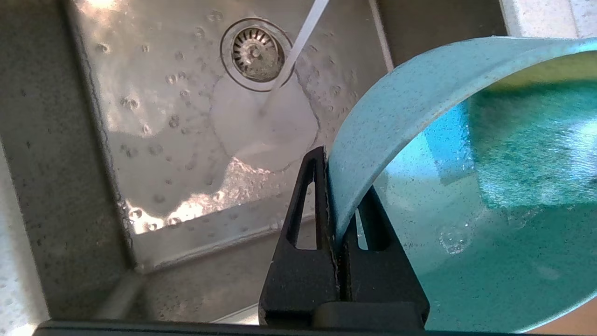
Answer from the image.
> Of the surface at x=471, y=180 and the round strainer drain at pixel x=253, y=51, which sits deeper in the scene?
the round strainer drain at pixel x=253, y=51
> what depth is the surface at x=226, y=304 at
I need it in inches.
around 11 inches
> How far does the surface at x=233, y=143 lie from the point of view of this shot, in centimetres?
around 46 centimetres
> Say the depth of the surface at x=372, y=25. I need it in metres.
around 0.56 metres
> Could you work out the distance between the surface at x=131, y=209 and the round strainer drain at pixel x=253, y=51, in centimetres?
around 30 centimetres
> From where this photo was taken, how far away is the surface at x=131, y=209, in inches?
around 16 inches
